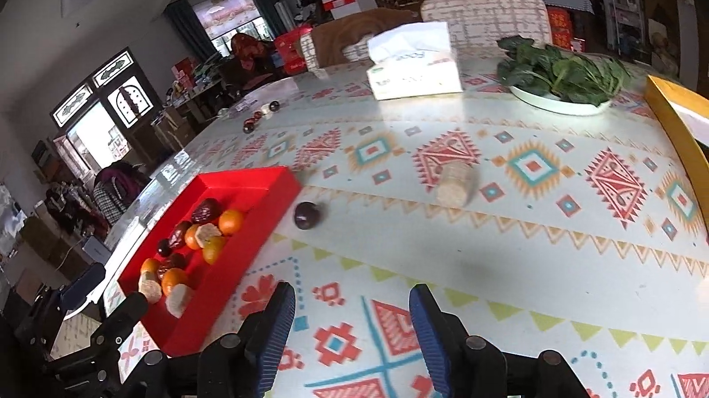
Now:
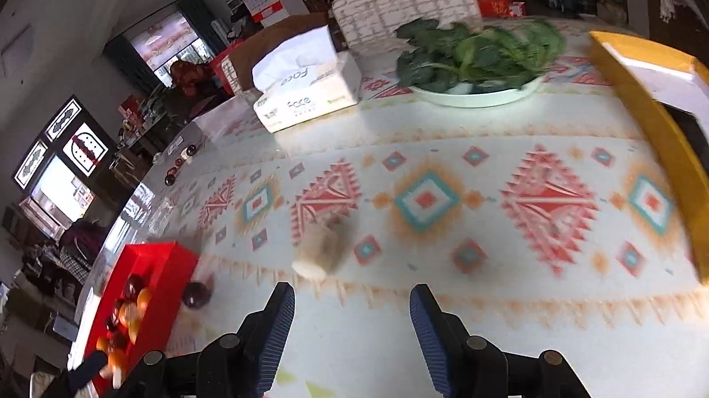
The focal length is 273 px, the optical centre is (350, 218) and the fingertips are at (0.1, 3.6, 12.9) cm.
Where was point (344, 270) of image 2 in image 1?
[474, 203]
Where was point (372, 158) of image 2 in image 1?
[485, 132]
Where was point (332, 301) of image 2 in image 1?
[466, 224]
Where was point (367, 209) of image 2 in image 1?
[487, 165]
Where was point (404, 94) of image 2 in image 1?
[503, 93]
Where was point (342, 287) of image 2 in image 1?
[474, 215]
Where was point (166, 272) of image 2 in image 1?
[270, 192]
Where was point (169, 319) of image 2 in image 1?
[261, 240]
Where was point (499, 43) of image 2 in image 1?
[585, 68]
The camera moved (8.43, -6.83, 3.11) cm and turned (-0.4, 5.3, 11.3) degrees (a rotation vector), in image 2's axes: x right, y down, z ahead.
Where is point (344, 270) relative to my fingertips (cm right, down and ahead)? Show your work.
In image 1: (474, 203)
Lens distortion: too large to triangulate
Estimated depth: about 19.0 cm
Right of the camera = (x - centre x) * depth / focal length = (344 - 350) * 19.0 / 273 = -0.4 cm
Down from the camera = (y - centre y) * depth / focal length = (270 - 218) * 19.0 / 273 = 3.6 cm
Offset = (right, down, depth) - fingertips = (-0.4, 3.6, 19.0) - (0.1, 3.6, 12.9) = (-0.5, 0.0, 6.1) cm
Between the fingers? no
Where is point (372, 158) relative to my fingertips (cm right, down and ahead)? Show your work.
In image 1: (485, 132)
Lens distortion: too large to triangulate
Estimated depth: about 25.0 cm
Right of the camera = (x - centre x) * depth / focal length = (372 - 350) * 25.0 / 273 = 2.0 cm
Down from the camera = (y - centre y) * depth / focal length = (158 - 218) * 25.0 / 273 = -5.5 cm
Offset = (right, down, depth) - fingertips = (2.0, -5.5, 25.0) - (0.1, 3.6, 12.9) = (1.9, -9.1, 12.1) cm
Between the fingers? no
